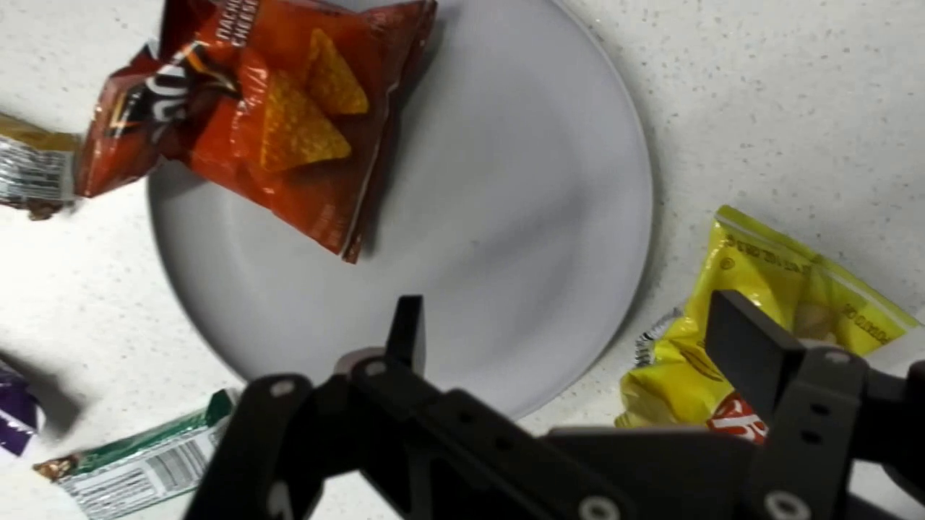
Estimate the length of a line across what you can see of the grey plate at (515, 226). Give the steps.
Real size ~ 26.1 cm
Opposite edges: (227, 362), (636, 115)
Size in pixels = sqrt((636 - 227)**2 + (362 - 115)**2) = 478 px
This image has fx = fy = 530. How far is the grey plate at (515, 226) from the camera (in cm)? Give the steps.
Depth = focal length * real size / size in pixels = 530 * 26.1 / 478 = 28.9 cm
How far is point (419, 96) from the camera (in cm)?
27.6
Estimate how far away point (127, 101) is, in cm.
21.4
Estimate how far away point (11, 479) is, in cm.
34.0
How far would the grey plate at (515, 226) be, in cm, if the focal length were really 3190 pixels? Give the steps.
Depth = focal length * real size / size in pixels = 3190 * 26.1 / 478 = 174.2 cm
